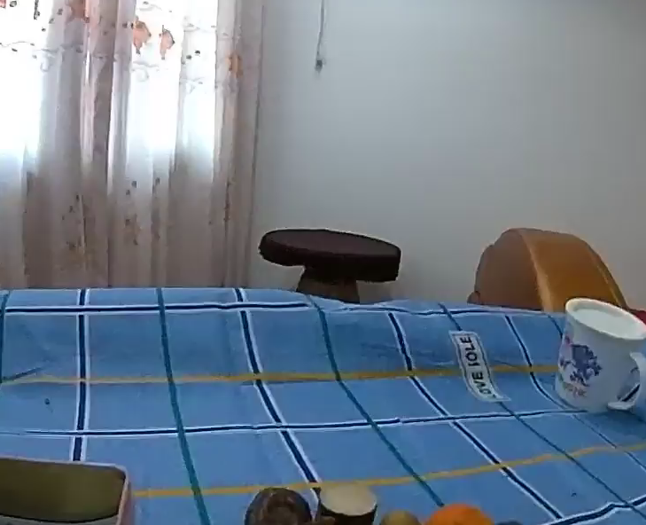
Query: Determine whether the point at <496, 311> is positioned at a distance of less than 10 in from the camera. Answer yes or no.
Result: No.
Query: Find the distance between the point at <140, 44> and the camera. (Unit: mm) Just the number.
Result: 1675
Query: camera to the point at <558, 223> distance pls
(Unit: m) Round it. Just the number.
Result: 2.50
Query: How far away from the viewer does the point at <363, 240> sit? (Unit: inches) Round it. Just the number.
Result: 98
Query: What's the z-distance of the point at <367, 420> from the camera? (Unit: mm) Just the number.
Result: 432
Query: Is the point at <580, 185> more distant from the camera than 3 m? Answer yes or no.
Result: No.
